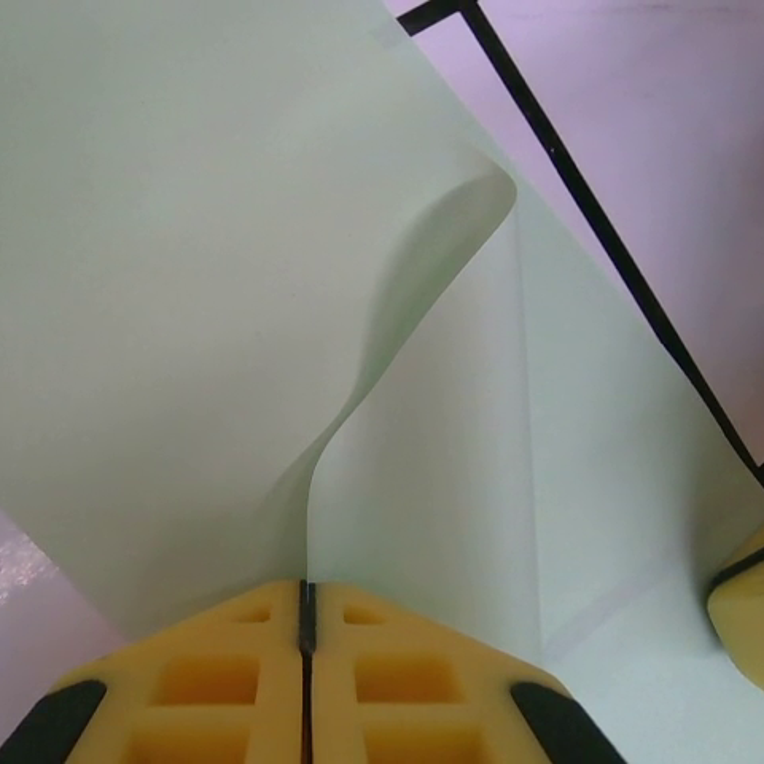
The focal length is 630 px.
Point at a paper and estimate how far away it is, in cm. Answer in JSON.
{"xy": [134, 242], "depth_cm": 9.5}
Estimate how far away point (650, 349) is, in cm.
11.0
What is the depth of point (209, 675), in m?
0.070
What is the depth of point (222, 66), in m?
0.099
